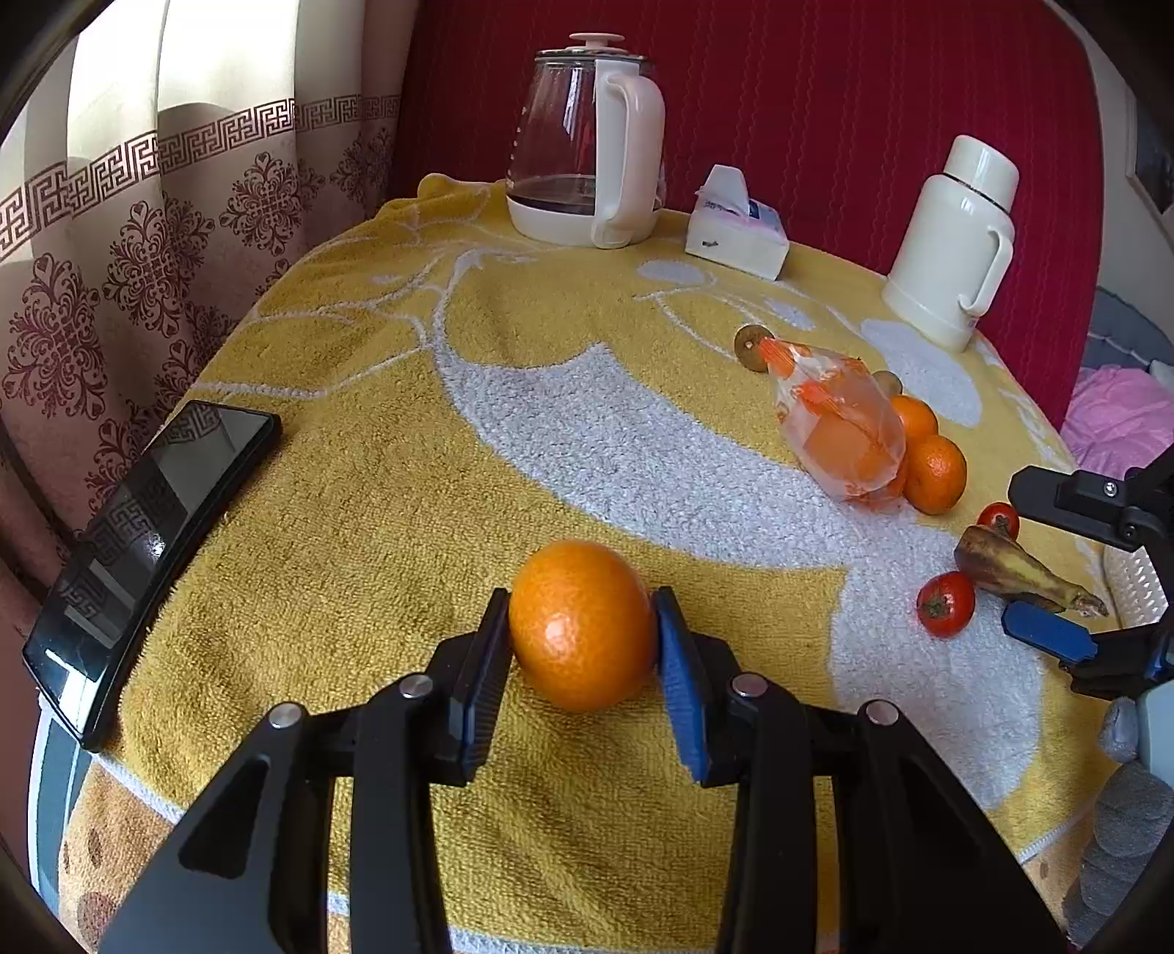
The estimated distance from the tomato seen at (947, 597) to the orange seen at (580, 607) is 0.15 m.
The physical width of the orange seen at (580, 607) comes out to 0.03 m.
